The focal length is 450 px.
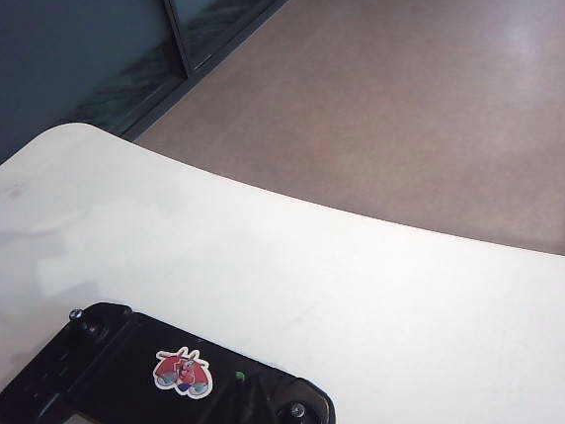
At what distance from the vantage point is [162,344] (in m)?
0.333

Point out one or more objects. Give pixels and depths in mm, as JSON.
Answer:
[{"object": "twin thumbstick", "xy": [298, 414], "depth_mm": 273}, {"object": "remote control", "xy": [154, 387], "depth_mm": 309}]

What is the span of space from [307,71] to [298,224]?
5.640 feet

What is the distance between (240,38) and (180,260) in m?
2.061

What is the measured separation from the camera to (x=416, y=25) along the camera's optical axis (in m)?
2.191

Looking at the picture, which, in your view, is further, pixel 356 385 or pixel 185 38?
pixel 185 38

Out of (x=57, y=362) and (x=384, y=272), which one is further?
(x=384, y=272)

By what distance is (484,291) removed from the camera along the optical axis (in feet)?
1.188

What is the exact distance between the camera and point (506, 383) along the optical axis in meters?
0.311

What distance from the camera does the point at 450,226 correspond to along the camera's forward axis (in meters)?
1.344

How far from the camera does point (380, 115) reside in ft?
5.745

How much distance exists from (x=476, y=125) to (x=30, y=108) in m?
1.516

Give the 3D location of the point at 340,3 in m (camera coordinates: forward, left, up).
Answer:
(2.443, -0.312, 1.123)

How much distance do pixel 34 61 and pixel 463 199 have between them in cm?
139.3

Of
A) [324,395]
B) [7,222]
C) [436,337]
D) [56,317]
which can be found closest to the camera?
[324,395]

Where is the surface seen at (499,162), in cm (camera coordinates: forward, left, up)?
(150.3, -72.6, 16.5)

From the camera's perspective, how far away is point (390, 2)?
7.819 feet

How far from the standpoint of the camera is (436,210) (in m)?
1.393
